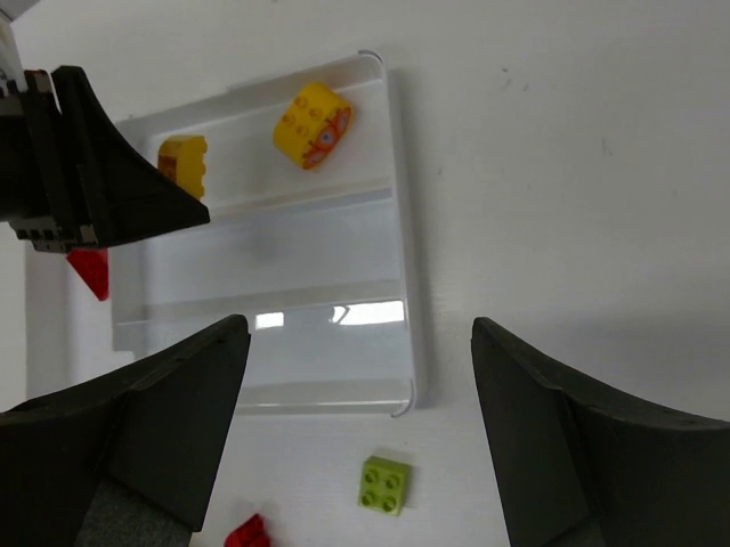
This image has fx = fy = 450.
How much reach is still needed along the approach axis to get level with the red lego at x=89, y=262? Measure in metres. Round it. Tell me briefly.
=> Estimated 0.19 m.
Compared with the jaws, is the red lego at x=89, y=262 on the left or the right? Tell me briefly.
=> The red lego at x=89, y=262? left.
